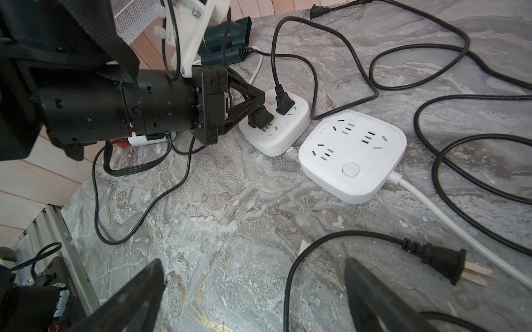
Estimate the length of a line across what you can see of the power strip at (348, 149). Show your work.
Real span ≈ 10.0 cm
Edge pixels: (315, 127), (388, 177)
Apparent span = √((388 − 315)² + (177 − 127)²) = 88 px
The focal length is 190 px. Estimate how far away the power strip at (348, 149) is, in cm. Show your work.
Depth = focal length × real span / apparent span = 190 × 10.0 / 88 = 21.6 cm
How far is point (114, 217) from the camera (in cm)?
37.1
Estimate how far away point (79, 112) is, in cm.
13.6
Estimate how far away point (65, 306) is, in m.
0.291
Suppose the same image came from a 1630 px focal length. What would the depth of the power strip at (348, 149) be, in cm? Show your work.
Depth = focal length × real span / apparent span = 1630 × 10.0 / 88 = 185.2 cm
